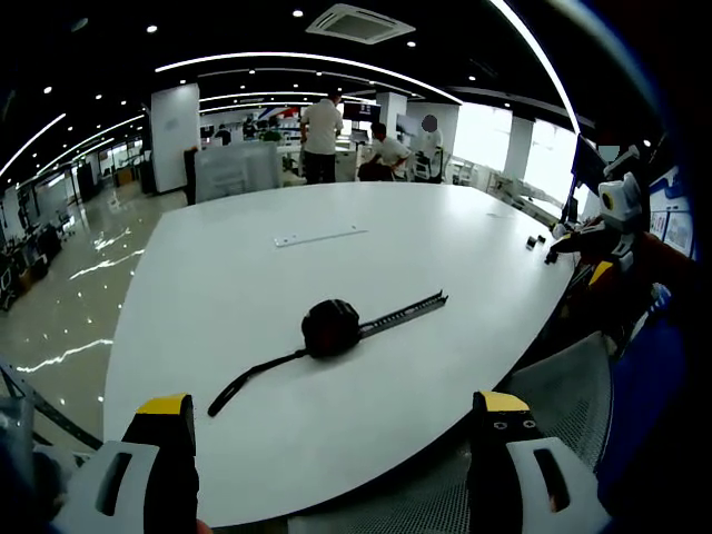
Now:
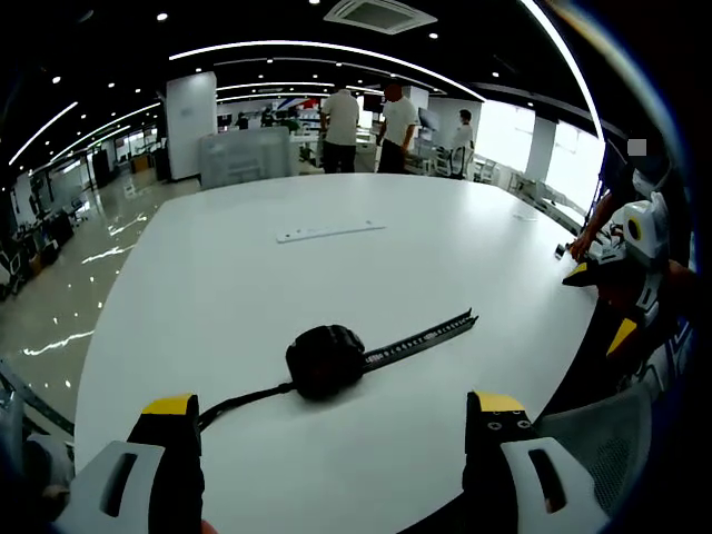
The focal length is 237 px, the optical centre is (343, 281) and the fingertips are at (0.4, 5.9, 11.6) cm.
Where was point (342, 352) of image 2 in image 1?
[345, 317]
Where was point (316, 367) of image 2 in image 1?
[325, 332]
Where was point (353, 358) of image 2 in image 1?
[352, 325]
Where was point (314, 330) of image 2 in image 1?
[322, 304]
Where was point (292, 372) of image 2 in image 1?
[305, 338]
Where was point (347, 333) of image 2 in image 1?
[346, 305]
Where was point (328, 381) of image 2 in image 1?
[334, 343]
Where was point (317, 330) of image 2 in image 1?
[324, 303]
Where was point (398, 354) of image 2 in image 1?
[385, 325]
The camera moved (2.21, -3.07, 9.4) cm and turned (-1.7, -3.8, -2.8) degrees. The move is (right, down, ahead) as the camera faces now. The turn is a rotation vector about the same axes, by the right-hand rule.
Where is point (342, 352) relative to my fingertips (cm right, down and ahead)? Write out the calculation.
In image 1: (345, 317)
Lens distortion: small
Without the rotation = (345, 317) rotated by (1.7, 3.8, 2.8) degrees = (359, 310)
Parallax in y = 310 - 352 = -42 px
Pixels from centre = 310 - 281 = 29 px
Depth = (focal length × move down - pixels from centre × move ahead) / parallax = (237 × (-3.07) - 29 × 9.4) / (-42) = (-727.59 - 272.6) / (-42) = -1000.19 / (-42) = 23.8 cm
Right of the camera ≈ 0.0 cm
Down from the camera ≈ 7.4 cm
From the fingertips = (right, down, depth) - fingertips = (0.0, 7.4, 23.8) - (0.4, 5.9, 11.6) = (-0.4, 1.5, 12.2) cm
Would the fingertips close on that exact spot? no
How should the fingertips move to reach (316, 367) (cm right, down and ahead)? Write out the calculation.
In image 1: (325, 332)
Lens distortion: too large to triangulate
Depth by eye ≈ 23.3 cm
Right of the camera ≈ -2.8 cm
Down from the camera ≈ 8.9 cm
From the fingertips = (right, down, depth) - fingertips = (-2.8, 8.9, 23.3) - (0.4, 5.9, 11.6) = (-3.2, 3.0, 11.7) cm
Would the fingertips close on that exact spot? no
